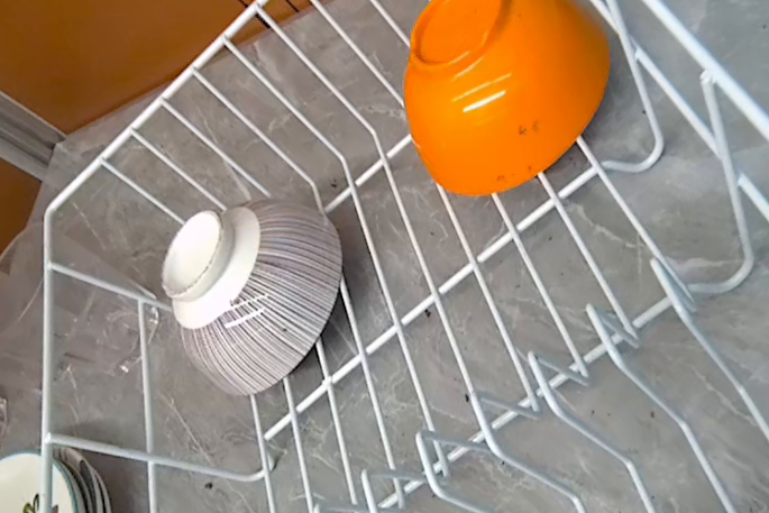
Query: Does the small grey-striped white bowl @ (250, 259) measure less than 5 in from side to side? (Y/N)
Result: Y
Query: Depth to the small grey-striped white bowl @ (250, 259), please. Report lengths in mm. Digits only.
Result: 402
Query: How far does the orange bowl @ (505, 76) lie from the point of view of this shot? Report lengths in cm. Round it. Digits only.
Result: 36
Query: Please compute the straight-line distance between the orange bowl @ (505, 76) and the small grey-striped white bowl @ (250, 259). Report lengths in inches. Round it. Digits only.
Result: 6
